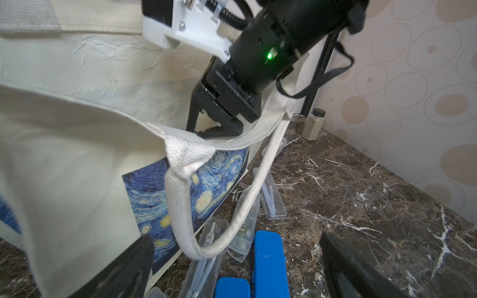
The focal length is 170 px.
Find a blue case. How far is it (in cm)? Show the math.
Location: (269, 275)
Edge pixels: (254, 266), (285, 262)
Size in pixels = sqrt((285 - 254)^2 + (266 - 262)^2) = 31 px
Physical size: about 5.1 cm
Depth = focal length * physical size / size in pixels = 170 * 5.1 / 31 = 28.0 cm
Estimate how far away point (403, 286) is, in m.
0.282
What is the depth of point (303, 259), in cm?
29.7
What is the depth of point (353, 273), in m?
0.069
